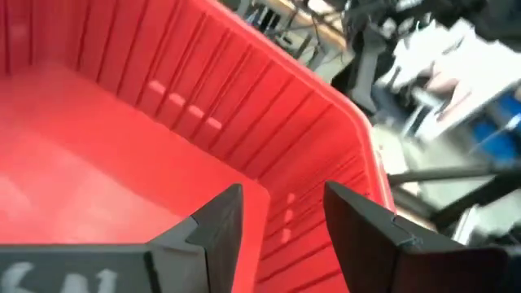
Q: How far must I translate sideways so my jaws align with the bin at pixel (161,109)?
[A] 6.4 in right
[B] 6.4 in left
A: B
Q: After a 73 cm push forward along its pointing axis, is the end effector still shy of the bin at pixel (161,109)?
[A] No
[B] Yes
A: A
